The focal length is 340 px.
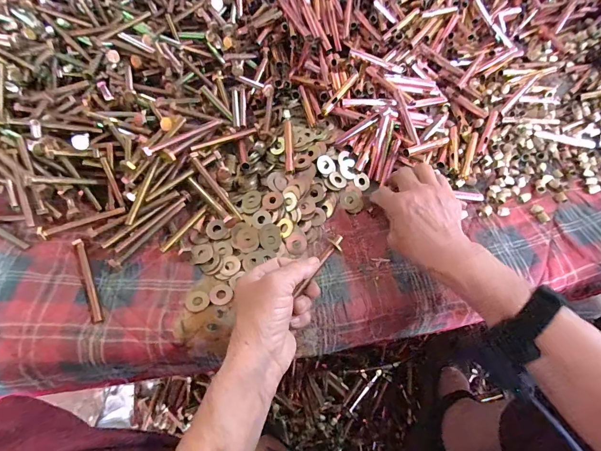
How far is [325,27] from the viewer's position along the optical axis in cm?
53.7

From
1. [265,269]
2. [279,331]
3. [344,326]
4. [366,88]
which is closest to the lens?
[279,331]

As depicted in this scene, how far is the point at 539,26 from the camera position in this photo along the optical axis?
0.586 m

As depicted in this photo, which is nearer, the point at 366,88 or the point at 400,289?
the point at 400,289

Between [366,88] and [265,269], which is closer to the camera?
[265,269]

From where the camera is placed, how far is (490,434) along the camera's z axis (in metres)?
0.480

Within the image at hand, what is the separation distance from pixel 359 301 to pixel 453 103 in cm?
35.8

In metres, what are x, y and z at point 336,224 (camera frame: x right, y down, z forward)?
(0.045, -0.001, 0.425)

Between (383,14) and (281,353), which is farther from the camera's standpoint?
(383,14)

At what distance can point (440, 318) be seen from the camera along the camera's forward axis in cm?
38.3

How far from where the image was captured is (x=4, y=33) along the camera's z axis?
519 mm

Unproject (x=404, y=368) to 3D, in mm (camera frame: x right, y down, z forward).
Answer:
(205, 282, 663)

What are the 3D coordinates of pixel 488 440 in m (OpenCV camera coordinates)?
(0.272, 0.310, 0.480)

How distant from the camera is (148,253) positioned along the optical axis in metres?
0.416

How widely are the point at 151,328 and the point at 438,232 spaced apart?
30.5 cm

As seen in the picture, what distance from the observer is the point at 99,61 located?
54.2 centimetres

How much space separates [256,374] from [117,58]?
499 millimetres

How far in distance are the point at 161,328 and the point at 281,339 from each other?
148 millimetres

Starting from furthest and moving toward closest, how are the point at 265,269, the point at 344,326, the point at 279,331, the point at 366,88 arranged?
1. the point at 366,88
2. the point at 344,326
3. the point at 265,269
4. the point at 279,331

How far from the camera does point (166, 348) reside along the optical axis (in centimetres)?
36.1

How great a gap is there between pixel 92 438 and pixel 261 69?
1.668ft

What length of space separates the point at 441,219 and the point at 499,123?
0.251 metres

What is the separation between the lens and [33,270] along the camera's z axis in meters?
0.396
